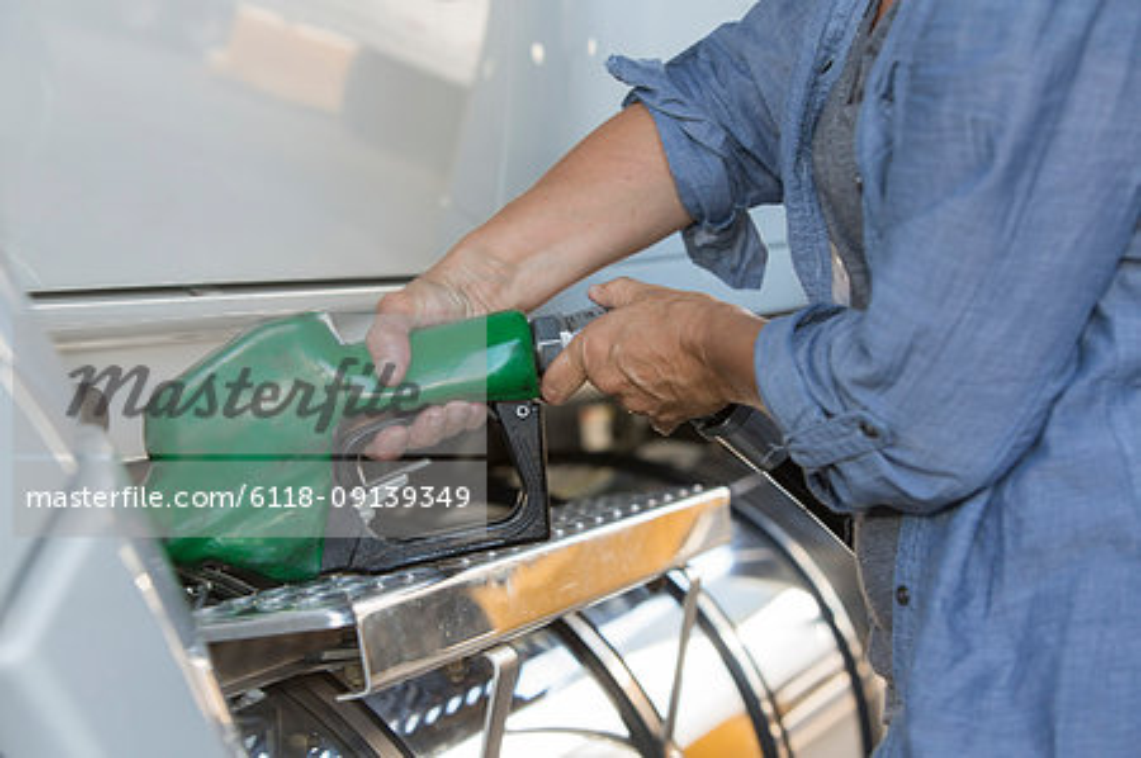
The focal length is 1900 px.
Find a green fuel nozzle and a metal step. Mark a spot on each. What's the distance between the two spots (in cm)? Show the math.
Green fuel nozzle: pixel (323, 437), depth: about 101.8 cm
Metal step: pixel (485, 584), depth: about 104.9 cm
Gap across the image: about 11.8 cm
Depth gap = 104.9 - 101.8 = 3.1 cm
Distance = sqrt(gap across the image^2 + depth gap^2) = sqrt(11.8^2 + 3.1^2) = 12.2 cm
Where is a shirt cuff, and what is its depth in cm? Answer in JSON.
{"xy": [698, 176], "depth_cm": 115.7}
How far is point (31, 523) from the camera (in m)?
0.764
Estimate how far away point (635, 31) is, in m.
1.215
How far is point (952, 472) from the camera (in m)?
0.904
